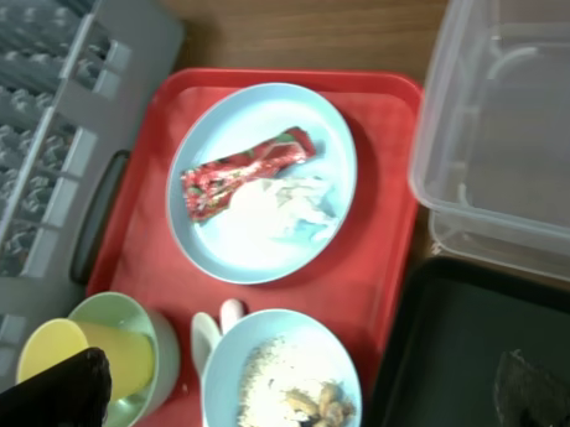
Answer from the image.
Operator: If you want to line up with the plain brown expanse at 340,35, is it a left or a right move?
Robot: Right.
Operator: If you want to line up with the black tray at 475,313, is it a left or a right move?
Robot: Right.
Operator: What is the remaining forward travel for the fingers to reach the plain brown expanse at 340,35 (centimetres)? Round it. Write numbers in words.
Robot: Thirty-four centimetres.
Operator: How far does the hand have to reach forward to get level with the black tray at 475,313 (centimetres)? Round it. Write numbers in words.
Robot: Sixteen centimetres.
